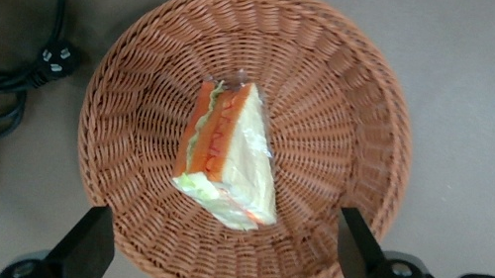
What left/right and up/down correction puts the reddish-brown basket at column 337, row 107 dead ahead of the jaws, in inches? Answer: Right 3.5 inches, then up 0.1 inches
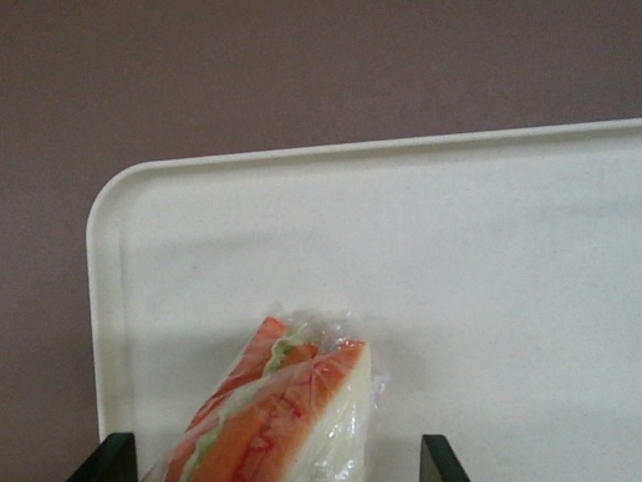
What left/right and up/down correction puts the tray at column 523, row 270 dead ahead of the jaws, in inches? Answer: Right 4.1 inches, then up 2.0 inches
